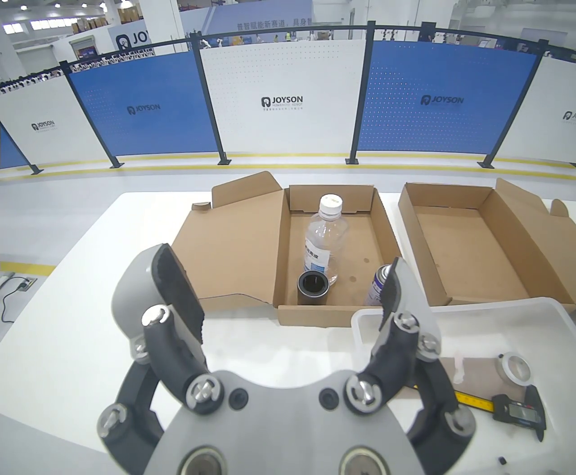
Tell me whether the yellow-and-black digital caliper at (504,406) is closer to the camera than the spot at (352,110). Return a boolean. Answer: true
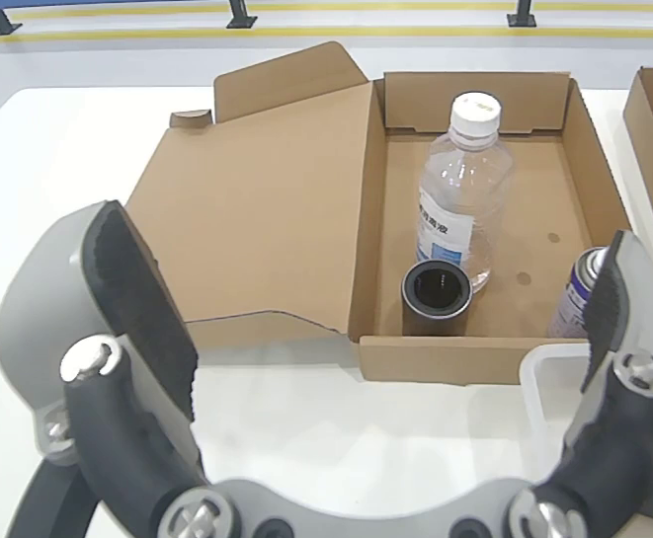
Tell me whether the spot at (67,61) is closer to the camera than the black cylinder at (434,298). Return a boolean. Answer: false
